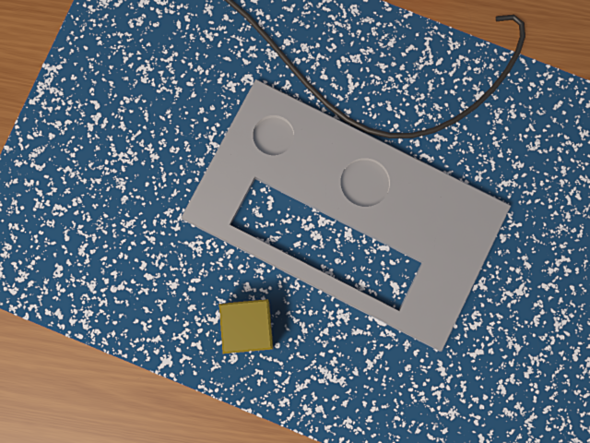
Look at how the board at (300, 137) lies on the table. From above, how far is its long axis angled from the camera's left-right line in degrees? 27
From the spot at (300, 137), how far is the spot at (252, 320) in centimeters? 13.5
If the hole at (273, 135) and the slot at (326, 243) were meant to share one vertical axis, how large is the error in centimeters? 8.5
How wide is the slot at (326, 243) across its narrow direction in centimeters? 3.8
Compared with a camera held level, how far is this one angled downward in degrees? 81
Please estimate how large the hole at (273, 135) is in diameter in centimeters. 2.9
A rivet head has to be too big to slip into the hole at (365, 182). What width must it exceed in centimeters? 3.5
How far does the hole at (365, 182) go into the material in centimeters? 0.5
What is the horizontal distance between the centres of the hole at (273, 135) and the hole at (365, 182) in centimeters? 7.2
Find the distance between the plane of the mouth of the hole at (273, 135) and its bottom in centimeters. 0.6
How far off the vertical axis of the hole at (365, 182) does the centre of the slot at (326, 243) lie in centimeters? 5.1
